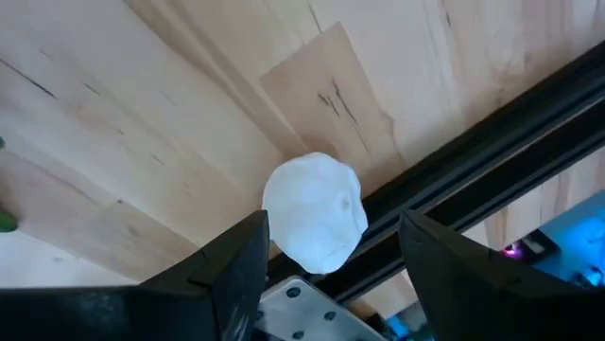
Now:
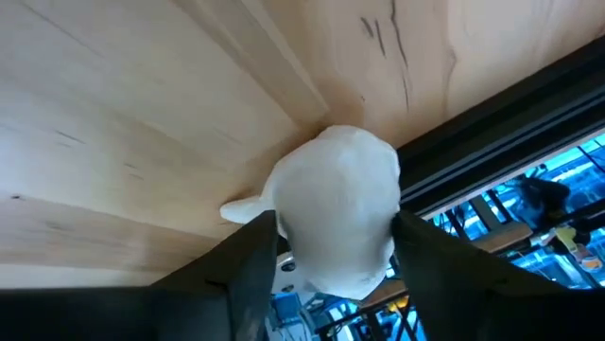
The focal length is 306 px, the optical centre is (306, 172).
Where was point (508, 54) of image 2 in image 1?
[431, 117]
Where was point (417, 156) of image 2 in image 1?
[386, 194]
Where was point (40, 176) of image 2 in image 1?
[135, 186]
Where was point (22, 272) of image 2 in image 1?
[99, 273]
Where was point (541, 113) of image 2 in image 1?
[474, 157]
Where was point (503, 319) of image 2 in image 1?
on the gripper
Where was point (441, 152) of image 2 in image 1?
[405, 191]
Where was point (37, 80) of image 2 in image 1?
[153, 125]
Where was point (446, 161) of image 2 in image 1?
[410, 197]
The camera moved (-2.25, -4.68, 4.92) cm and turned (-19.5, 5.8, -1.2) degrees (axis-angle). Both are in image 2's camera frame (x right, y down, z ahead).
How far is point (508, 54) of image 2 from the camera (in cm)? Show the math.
Same point in image 1: (431, 117)
Lens distortion: small
With the camera's turn undone = (431, 117) rotated by (19.5, -5.8, 1.2) degrees = (412, 5)
Shift in x = 412 − 508 = -96 px
Pixels from centre = 412 − 306 = 106 px
Depth = (focal length × move right − pixels from centre × move ahead) ÷ shift = (306 × (-2.25) − 106 × 4.92) ÷ (-96) = (-688.5 − 521.52) ÷ (-96) = -1210.02 ÷ (-96) = 12.6 cm
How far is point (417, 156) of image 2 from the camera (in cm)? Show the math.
Same point in image 1: (386, 194)
Lens distortion: small
With the camera's turn undone = (386, 194) rotated by (19.5, -5.8, 1.2) degrees = (356, 90)
Shift in y = 90 − 156 = -66 px
Pixels from centre = 90 − 172 = -82 px
Depth = (focal length × move down − pixels from centre × move ahead) ÷ shift = (306 × (-4.68) − (-82) × 4.92) ÷ (-66) = (-1432.08 − (-403.44)) ÷ (-66) = -1028.64 ÷ (-66) = 15.6 cm
